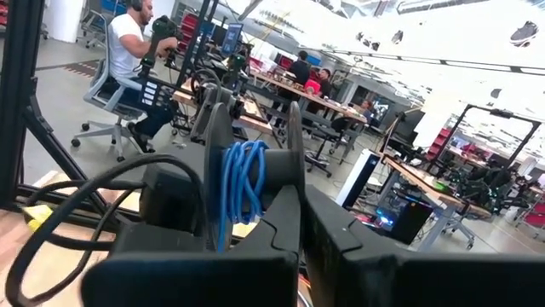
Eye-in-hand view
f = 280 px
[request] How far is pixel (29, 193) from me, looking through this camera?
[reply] About 0.621 m.
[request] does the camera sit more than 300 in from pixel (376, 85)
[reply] No.
